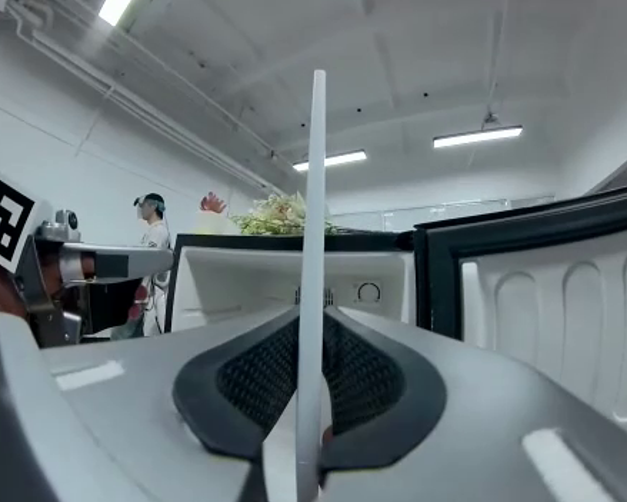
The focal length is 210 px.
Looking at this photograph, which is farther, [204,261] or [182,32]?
[182,32]

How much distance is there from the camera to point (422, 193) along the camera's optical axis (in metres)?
3.962

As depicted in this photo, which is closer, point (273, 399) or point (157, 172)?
point (273, 399)

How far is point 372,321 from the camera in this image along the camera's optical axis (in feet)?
0.304

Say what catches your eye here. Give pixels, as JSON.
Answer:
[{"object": "shelf", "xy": [316, 249]}]

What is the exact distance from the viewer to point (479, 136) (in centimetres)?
217.8

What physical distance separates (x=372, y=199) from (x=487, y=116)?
273.2 cm

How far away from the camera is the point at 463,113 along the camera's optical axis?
268.3cm

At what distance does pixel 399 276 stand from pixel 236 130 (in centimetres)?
394.7

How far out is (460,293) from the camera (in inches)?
6.74

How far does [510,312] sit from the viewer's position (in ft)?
0.478

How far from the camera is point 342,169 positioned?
4.765 m

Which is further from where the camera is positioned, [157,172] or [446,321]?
[157,172]

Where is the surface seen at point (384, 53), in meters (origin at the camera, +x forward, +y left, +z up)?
(2.011, -0.944, 2.543)

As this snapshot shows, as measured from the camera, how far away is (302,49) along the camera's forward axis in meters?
2.062

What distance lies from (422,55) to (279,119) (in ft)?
8.563

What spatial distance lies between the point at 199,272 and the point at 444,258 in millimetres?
401

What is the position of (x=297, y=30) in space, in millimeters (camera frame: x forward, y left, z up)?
(1791, 222, 2637)
